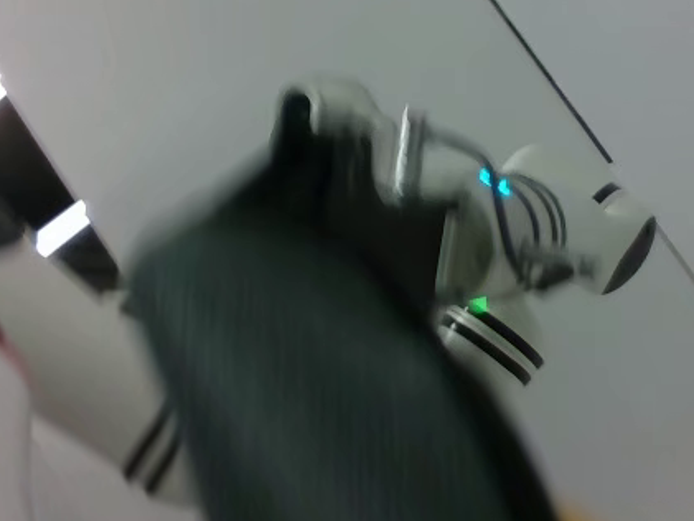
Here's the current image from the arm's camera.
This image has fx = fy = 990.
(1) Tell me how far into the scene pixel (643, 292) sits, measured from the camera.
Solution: 752 millimetres
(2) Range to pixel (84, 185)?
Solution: 881 millimetres
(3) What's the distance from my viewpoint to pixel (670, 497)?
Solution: 747 millimetres
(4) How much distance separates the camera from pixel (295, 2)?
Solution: 833 millimetres
